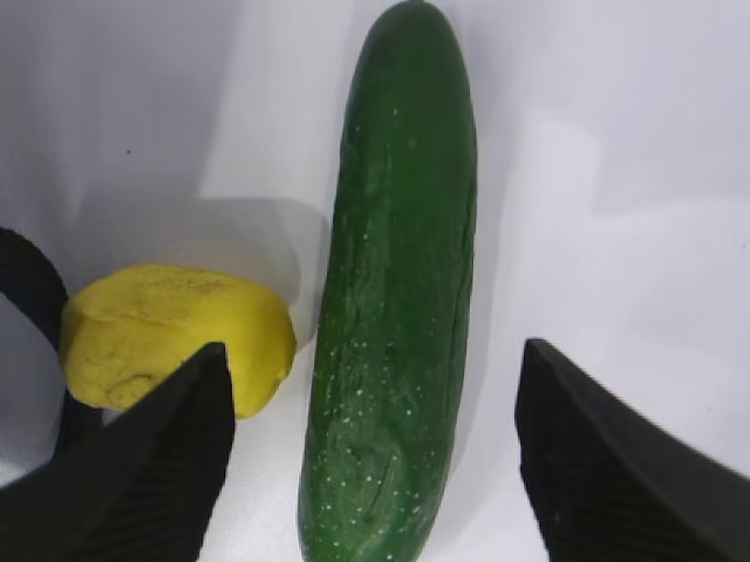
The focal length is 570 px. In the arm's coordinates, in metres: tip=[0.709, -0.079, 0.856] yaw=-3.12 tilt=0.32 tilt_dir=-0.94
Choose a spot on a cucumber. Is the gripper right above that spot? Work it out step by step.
Cucumber: at (400, 292)
Spot straight below the gripper: (389, 340)
Gap right in the image ≈ 0.002 m
Gap up in the image ≈ 0.013 m
Image right, in the arm's axes = (cos(yaw), sin(yaw)) = (cos(-3.12), sin(-3.12)) = (-1.000, -0.022)
Image up, in the arm's axes = (-sin(yaw), cos(yaw)) = (0.022, -1.000)
Move = gap right · image right + gap up · image up = 0.002 · (-1.000, -0.022) + 0.013 · (0.022, -1.000) = (-0.002, -0.013) m
Goal = tip + move = (0.709, -0.079) + (-0.002, -0.013) = (0.707, -0.092) m
Distance to move = √((-0.002)² + (-0.013)²) = 0.013 m
Lined up (within 0.02 m)? 0.013 < 0.02, so yes
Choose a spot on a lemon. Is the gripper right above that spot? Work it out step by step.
Lemon: at (176, 335)
Spot straight below the gripper: (389, 340)
Gap right in the image ≈ -0.057 m
Gap up in the image ≈ -0.001 m
Image right, in the arm's axes = (cos(yaw), sin(yaw)) = (cos(-3.12), sin(-3.12)) = (-1.000, -0.022)
Image up, in the arm's axes = (-sin(yaw), cos(yaw)) = (0.022, -1.000)
Move = gap right · image right + gap up · image up = -0.057 · (-1.000, -0.022) + (-0.001) · (0.022, -1.000) = (0.057, 0.002) m
Goal = tip + move = (0.709, -0.079) + (0.057, 0.002) = (0.766, -0.077) m
Distance to move = √(0.057² + 0.002²) = 0.057 m
Lined up (within 0.02 m)? 0.057 ≥ 0.02, so no
